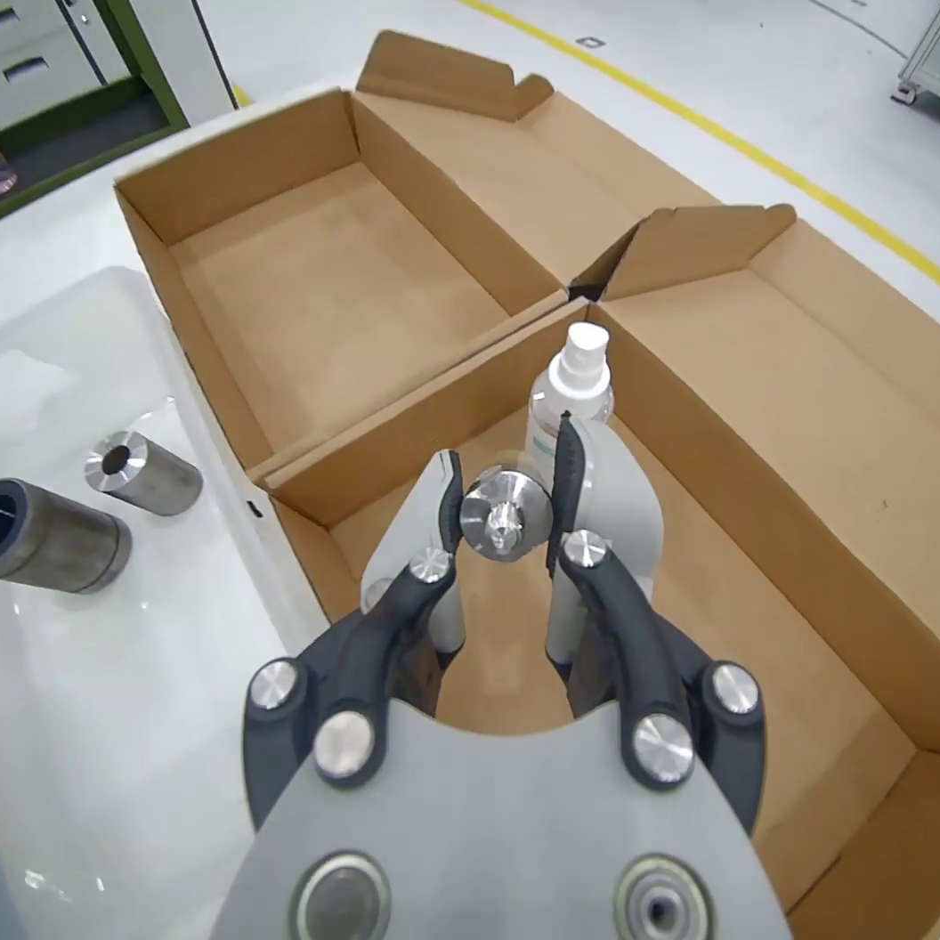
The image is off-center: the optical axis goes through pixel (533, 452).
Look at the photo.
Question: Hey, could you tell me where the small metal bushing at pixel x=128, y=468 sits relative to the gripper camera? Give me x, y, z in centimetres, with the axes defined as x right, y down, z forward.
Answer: (-22.1, 0.8, 23.4)

